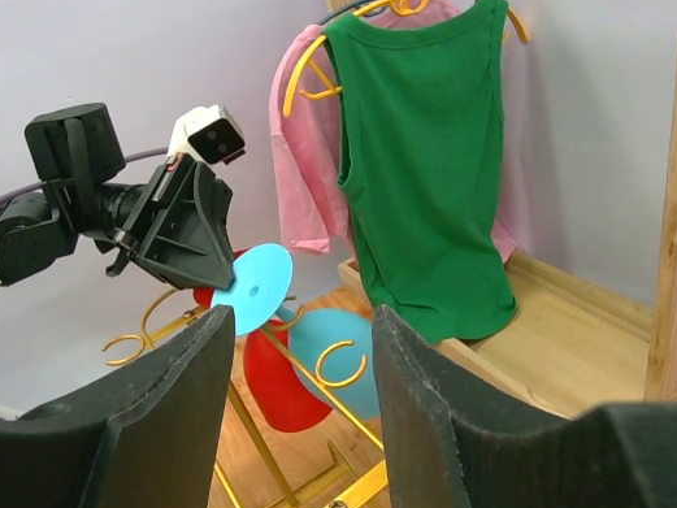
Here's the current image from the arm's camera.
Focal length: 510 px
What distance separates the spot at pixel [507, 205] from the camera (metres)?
0.914 m.
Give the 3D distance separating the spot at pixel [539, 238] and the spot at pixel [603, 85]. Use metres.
0.301 m.
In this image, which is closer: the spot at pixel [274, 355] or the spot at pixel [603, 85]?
The spot at pixel [274, 355].
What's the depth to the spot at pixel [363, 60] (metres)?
0.606 m.
